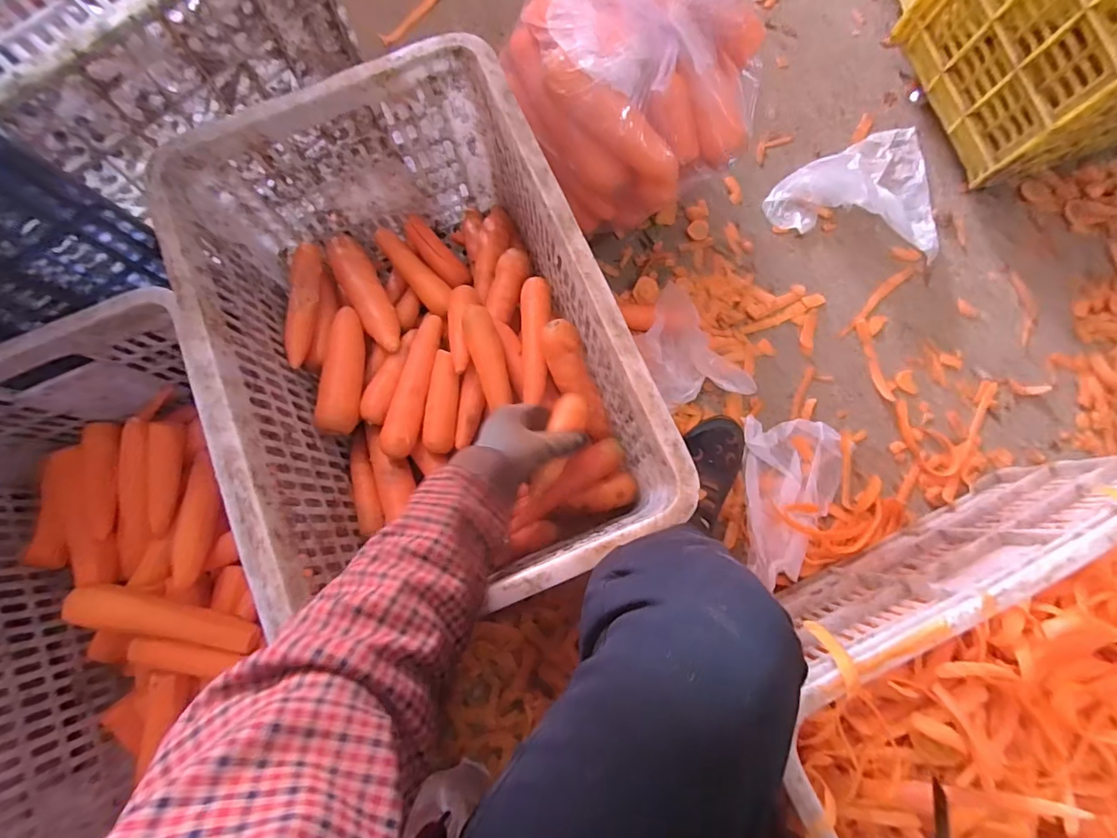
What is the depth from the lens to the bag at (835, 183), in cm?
73.2
